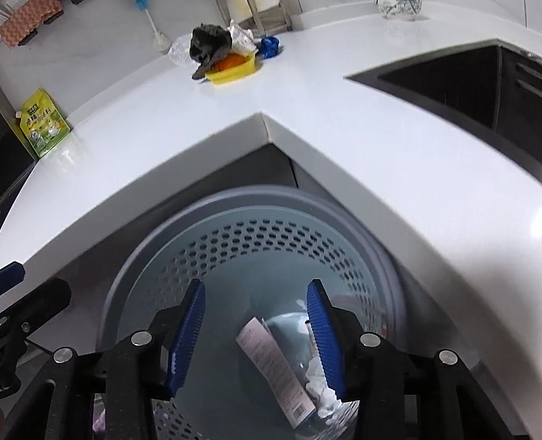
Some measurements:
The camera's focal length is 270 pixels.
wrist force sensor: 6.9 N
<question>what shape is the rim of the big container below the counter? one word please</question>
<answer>round</answer>
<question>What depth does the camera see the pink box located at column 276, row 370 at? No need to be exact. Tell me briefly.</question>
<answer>The depth is 341 millimeters.</answer>
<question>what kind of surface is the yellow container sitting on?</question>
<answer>a glossy white countertop</answer>
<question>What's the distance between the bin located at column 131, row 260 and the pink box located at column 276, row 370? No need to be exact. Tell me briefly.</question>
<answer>Just about 247 millimeters.</answer>
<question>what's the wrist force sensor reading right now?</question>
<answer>6.9 N</answer>
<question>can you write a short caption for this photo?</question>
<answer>a black two-fingered gripper reaches over a grey container with some litter in it.</answer>
